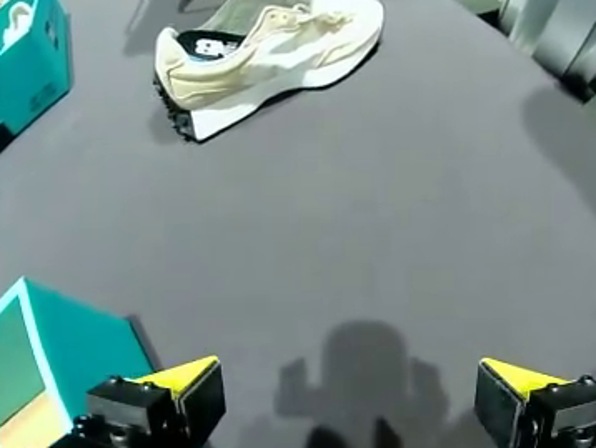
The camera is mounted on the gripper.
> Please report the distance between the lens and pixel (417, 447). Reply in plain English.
Pixel (417, 447) is at a depth of 23.3 cm.
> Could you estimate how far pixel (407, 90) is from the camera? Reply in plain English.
Pixel (407, 90) lies at roughly 38.1 cm from the camera.
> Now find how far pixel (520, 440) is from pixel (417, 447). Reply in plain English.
Pixel (417, 447) and pixel (520, 440) are 21.7 cm apart.
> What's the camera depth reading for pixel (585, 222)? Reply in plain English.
Looking through the camera, pixel (585, 222) is about 29.2 cm away.
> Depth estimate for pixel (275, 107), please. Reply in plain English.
Seen from the camera, pixel (275, 107) lies at a depth of 38.5 cm.
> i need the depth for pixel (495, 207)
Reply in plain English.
By my estimate, pixel (495, 207) is 31.1 cm from the camera.
